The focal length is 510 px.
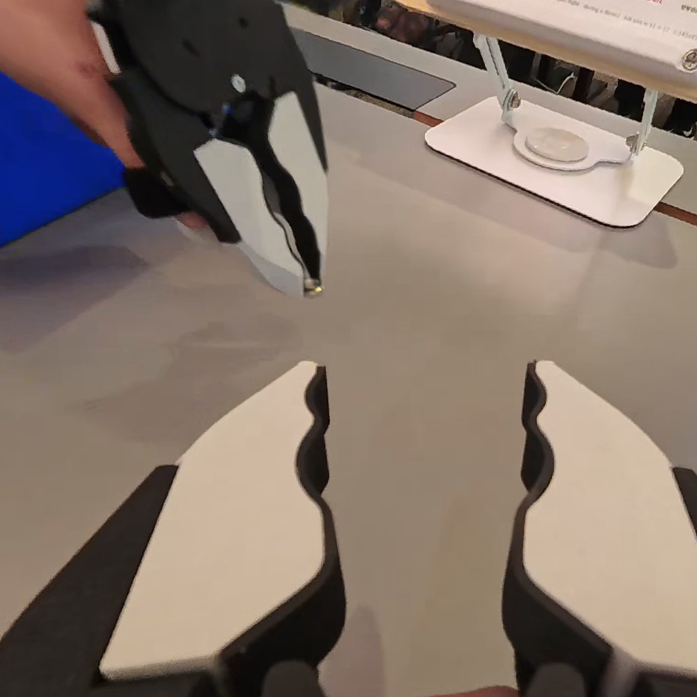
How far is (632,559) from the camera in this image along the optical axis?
65 mm

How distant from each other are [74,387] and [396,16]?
309.8 cm

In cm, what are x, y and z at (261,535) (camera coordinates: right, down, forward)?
(-1.2, 2.9, 7.8)

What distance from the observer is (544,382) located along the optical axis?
0.357 feet

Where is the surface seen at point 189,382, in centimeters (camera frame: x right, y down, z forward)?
(-8.5, 2.3, 30.8)

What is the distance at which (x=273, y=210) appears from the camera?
29.1 centimetres

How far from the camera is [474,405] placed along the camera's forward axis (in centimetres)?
28.8

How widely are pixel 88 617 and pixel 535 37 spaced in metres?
0.43

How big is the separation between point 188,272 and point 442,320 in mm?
177

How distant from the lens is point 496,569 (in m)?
0.22

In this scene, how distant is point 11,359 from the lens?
323mm

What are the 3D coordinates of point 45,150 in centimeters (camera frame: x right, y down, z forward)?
(-19.1, -12.5, 39.2)

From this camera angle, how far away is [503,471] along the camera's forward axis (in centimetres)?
25.6

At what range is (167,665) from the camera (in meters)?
0.06

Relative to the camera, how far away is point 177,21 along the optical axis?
21.5cm
